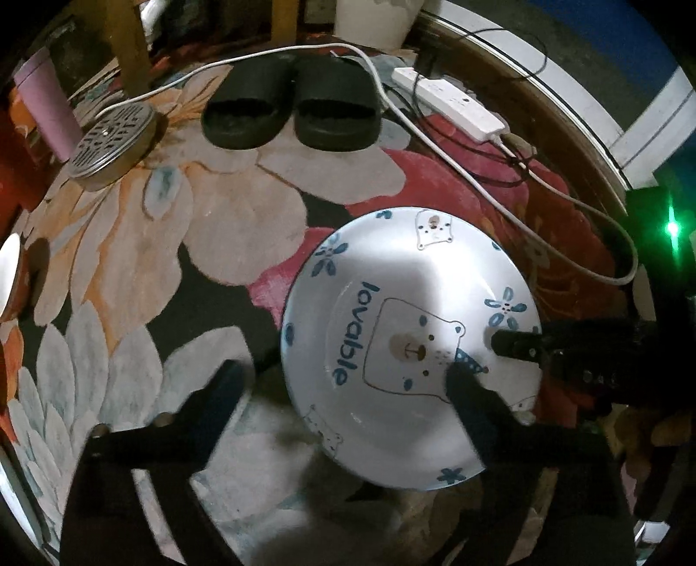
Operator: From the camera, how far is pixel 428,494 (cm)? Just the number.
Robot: 15.3
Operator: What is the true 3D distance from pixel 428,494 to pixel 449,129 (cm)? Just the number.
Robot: 41.0
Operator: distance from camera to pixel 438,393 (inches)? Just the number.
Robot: 6.3
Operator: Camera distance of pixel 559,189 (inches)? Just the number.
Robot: 12.3
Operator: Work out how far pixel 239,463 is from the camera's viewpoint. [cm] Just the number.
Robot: 14.5
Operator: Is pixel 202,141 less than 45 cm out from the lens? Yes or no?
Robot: Yes.
